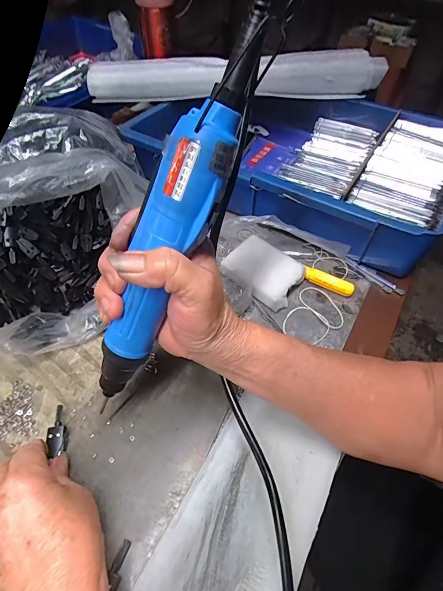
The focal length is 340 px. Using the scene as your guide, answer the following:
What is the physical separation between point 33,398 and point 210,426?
0.161 meters

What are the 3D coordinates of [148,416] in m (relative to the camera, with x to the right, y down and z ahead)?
(-0.064, 0.107, 0.302)

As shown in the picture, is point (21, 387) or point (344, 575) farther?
point (344, 575)

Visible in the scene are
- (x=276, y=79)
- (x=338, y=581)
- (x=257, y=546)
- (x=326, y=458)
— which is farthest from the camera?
(x=276, y=79)

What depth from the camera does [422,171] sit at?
41.4 cm

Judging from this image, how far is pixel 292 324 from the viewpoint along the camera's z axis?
14.33 inches

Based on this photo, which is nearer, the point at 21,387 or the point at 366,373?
the point at 366,373

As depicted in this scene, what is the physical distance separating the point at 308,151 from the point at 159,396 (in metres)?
0.435

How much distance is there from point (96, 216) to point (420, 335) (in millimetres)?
1057

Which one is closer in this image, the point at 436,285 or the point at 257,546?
the point at 257,546

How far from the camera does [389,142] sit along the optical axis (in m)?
0.450

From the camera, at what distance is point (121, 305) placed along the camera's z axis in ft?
0.710

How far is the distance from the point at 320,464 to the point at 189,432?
0.110 meters

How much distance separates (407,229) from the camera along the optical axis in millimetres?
347

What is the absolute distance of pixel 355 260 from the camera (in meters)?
0.414

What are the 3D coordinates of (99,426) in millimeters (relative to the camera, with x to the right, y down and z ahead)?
(-105, 113, 296)

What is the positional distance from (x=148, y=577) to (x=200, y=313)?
0.182 m

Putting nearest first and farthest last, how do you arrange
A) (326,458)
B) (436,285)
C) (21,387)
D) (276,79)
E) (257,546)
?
(257,546) → (326,458) → (21,387) → (276,79) → (436,285)

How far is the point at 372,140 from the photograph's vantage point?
0.530m

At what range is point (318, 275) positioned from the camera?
0.391m

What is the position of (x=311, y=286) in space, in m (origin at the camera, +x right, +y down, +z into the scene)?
(0.104, -0.010, 0.397)

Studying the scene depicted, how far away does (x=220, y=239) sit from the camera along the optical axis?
426 mm

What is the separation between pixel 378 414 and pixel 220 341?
0.419ft
